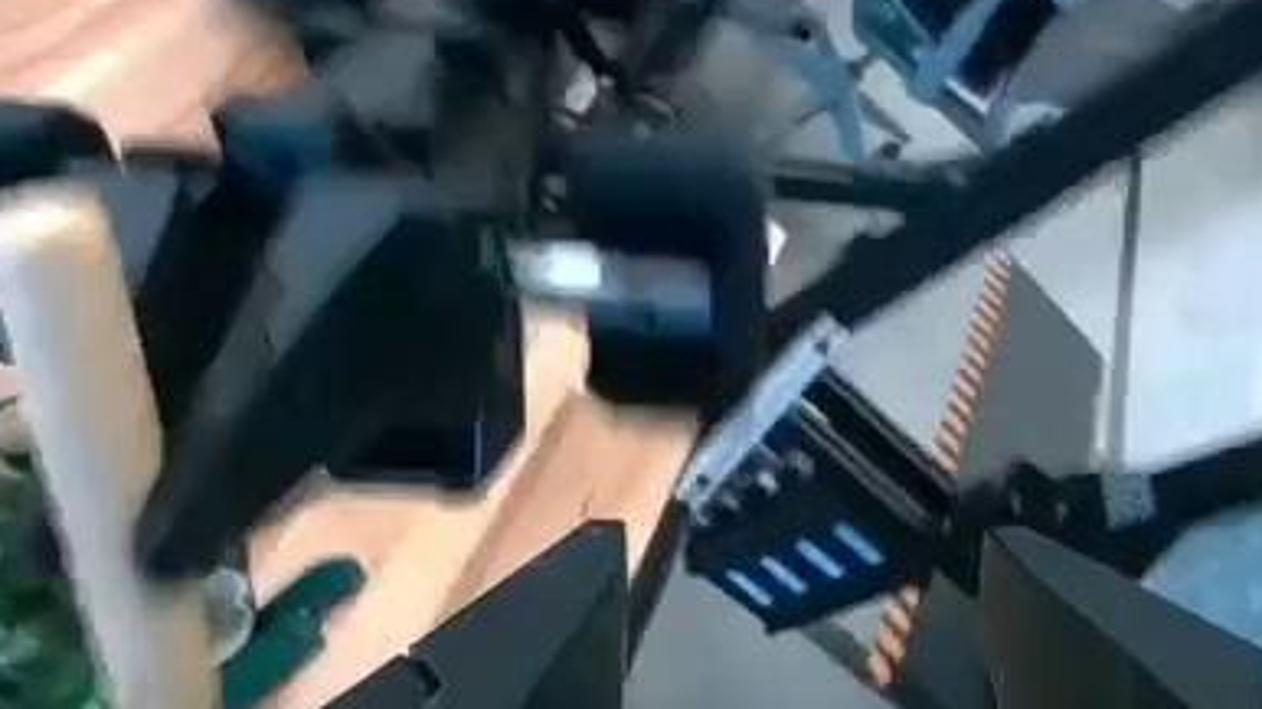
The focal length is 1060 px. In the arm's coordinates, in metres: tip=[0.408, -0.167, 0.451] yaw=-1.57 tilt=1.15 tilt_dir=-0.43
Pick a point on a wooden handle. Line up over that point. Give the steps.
Wooden handle: pixel (47, 236)
Where the gripper would land: below the image
Offset right in the image ≈ -0.071 m
Offset up in the image ≈ 0.057 m
Image right, in the arm's axes = (cos(yaw), sin(yaw)) = (cos(-1.57), sin(-1.57)) = (0.001, -1.000)
Image up, in the arm's axes = (-sin(yaw), cos(yaw)) = (1.000, 0.001)
Move = offset right · image right + offset up · image up = -0.071 · (0.001, -1.000) + 0.057 · (1.000, 0.001) = (0.057, 0.071) m
Goal = tip + move = (0.408, -0.167) + (0.057, 0.071) = (0.465, -0.096) m
Distance to move = √(0.057² + 0.071²) = 0.091 m
Lined up already (within 0.02 m)? 0.091 ≥ 0.02, so no
